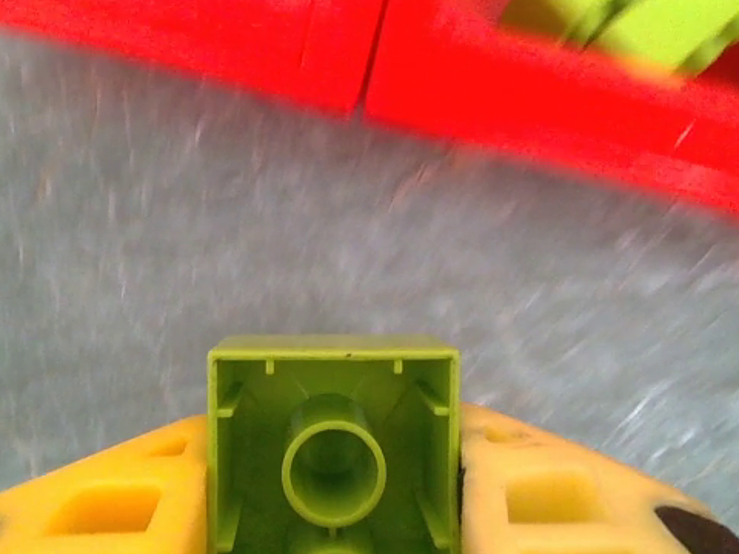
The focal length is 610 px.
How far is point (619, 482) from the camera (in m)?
0.068
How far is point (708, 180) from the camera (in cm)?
14.1
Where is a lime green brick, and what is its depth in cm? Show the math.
Pixel: (333, 428)
Opposite edges: (208, 460), (458, 460)
Size in pixels = 458 - 208 = 250 px
True size ≈ 3.1 cm
Depth = focal length * true size / size in pixels = 610 * 3.1 / 250 = 7.6 cm
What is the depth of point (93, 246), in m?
0.168
